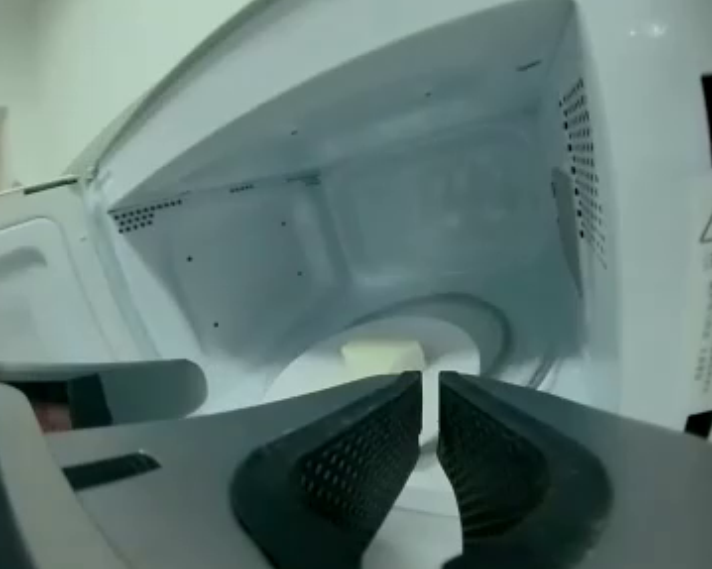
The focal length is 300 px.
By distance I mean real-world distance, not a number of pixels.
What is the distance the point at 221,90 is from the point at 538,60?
121 millimetres

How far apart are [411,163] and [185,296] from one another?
0.26 metres

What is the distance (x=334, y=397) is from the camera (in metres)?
0.10

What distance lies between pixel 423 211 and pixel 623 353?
29.7cm

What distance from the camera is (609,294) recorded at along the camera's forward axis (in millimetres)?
73

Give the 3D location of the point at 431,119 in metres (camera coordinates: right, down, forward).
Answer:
(0.065, -0.152, 0.244)

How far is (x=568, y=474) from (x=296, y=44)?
12.7cm

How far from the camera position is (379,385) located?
108 millimetres

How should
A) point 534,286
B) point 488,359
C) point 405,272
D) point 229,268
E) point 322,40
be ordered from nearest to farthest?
point 322,40
point 488,359
point 534,286
point 229,268
point 405,272

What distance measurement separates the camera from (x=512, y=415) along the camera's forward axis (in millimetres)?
75

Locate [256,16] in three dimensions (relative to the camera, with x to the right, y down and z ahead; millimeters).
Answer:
(-37, -81, 73)

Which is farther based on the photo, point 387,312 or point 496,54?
point 387,312

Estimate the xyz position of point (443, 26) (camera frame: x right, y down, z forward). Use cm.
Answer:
(1.8, -6.1, 5.2)

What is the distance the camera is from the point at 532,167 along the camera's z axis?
25.3cm

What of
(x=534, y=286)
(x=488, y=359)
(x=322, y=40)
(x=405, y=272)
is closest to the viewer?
(x=322, y=40)

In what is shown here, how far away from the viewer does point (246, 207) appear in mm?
310

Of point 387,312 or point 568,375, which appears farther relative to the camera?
point 387,312

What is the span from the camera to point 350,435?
0.262 ft

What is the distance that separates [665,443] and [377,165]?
1.163 ft

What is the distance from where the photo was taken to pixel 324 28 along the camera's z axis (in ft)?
0.21

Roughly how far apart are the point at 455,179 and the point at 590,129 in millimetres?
261

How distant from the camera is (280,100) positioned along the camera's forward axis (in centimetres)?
8.6

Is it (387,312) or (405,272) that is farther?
(405,272)
